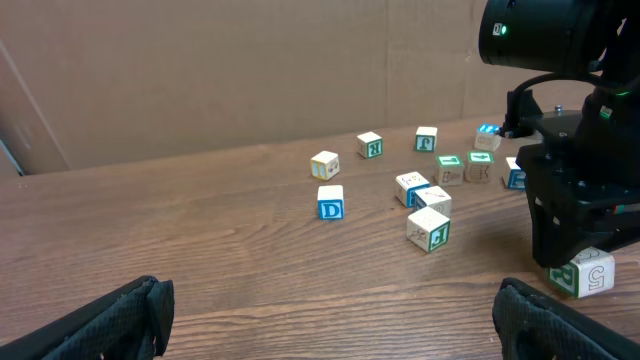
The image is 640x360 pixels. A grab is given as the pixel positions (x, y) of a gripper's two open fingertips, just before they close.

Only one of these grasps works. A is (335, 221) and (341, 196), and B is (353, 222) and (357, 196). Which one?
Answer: A

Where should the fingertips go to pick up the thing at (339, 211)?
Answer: [[312, 208], [352, 207]]

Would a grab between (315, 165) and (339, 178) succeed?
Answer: Yes

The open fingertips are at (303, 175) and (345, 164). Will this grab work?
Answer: Yes

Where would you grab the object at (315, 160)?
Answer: [[304, 173], [346, 168]]

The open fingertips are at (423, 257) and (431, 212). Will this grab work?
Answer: No

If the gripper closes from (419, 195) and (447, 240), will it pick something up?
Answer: No

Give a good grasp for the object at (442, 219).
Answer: [[390, 224], [469, 237]]

